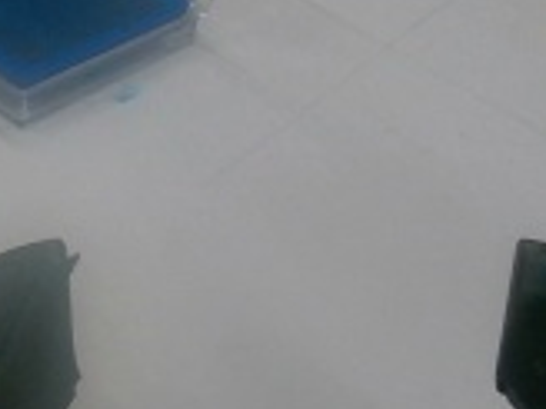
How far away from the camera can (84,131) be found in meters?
0.228

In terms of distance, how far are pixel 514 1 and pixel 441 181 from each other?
0.173 m

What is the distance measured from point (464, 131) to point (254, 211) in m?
0.106

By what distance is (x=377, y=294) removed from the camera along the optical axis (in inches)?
8.23

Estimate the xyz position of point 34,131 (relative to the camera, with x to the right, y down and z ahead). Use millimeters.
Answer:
(-73, -22, 222)

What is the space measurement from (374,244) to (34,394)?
0.513ft

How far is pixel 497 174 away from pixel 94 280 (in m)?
0.156

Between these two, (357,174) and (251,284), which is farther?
(357,174)

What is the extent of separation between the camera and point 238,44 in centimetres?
28.8

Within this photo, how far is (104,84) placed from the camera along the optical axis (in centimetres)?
24.6

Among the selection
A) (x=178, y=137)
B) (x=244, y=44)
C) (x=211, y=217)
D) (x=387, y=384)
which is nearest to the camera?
(x=387, y=384)

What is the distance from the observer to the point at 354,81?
0.291 m

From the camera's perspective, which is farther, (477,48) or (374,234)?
(477,48)

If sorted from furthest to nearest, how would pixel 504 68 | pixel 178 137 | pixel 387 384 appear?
pixel 504 68
pixel 178 137
pixel 387 384

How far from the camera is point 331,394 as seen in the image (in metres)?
0.180

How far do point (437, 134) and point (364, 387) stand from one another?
4.94 inches

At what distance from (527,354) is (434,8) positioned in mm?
290

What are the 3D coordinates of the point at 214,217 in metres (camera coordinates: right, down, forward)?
(-0.018, 0.004, 0.215)

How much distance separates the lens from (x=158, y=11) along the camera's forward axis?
26.1cm

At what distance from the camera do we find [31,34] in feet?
0.763

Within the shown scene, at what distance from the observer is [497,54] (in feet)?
1.108

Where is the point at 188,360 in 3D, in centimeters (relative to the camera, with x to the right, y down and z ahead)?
(-2.1, 3.9, 17.5)

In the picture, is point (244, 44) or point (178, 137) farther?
point (244, 44)
